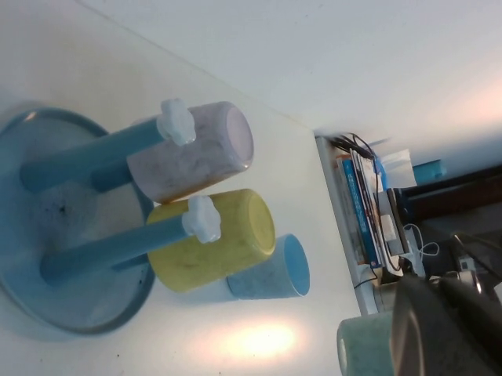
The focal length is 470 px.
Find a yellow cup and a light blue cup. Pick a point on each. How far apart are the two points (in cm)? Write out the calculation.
Yellow cup: pixel (187, 264), depth ≈ 37.0 cm
Light blue cup: pixel (281, 277), depth ≈ 54.4 cm
Difference across the image ≈ 9.5 cm
Depth difference = 54.4 - 37.0 = 17.4 cm
Total distance = √(difference across the image² + depth difference²) = √(9.5² + 17.4²) = 19.8 cm
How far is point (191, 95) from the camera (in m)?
0.656
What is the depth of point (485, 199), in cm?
261.3
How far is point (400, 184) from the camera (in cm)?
145.0
